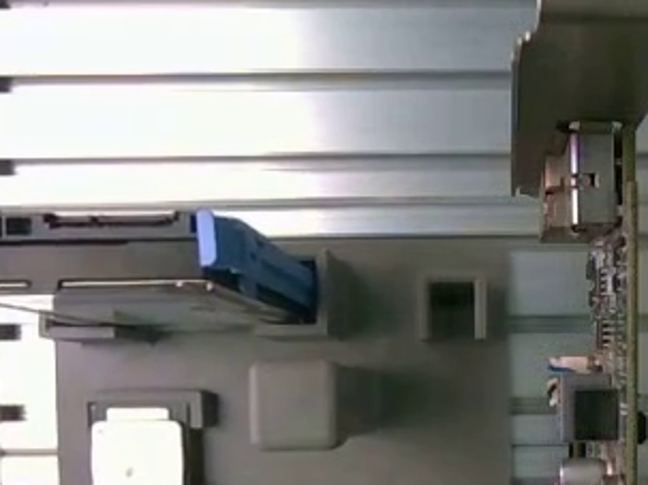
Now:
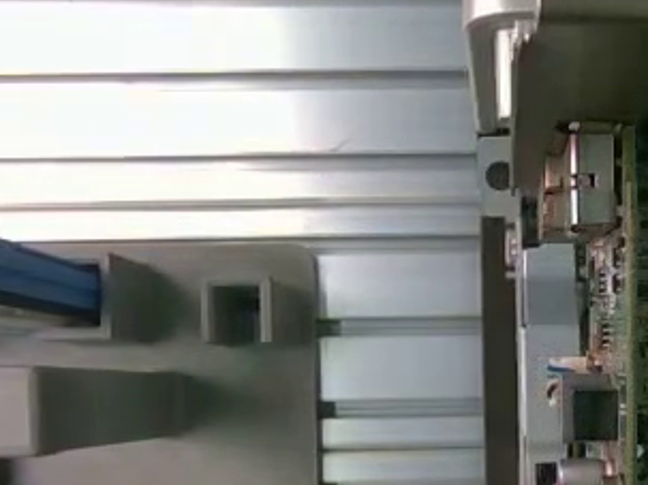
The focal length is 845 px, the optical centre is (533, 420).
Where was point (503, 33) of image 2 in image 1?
out of view
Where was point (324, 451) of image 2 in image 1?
[514, 447]
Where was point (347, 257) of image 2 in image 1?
[540, 255]
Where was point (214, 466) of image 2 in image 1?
[409, 462]
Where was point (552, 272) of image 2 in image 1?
out of view
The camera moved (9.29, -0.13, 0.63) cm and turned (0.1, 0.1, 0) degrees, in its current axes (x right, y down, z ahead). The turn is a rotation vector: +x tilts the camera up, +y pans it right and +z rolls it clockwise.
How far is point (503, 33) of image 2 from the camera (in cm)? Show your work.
Same point in image 1: out of view, so can't triangulate
Depth by eye ≈ 24.9 cm
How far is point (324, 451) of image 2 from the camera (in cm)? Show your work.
Same point in image 1: (514, 447)
Lens distortion: small
With the camera's turn undone = (514, 447) rotated by (-0.1, -0.1, 0) degrees = (513, 448)
Parallax in x = 513 - 324 = 189 px
Pixels from centre = 513 - 533 = -20 px
Depth = (focal length * move right - pixels from centre * move ahead) / parallax = (845 * 9.29 - (-20) * 0.63) / 189 = (7850.05 - (-12.6)) / 189 = 7862.65 / 189 = 41.6 cm
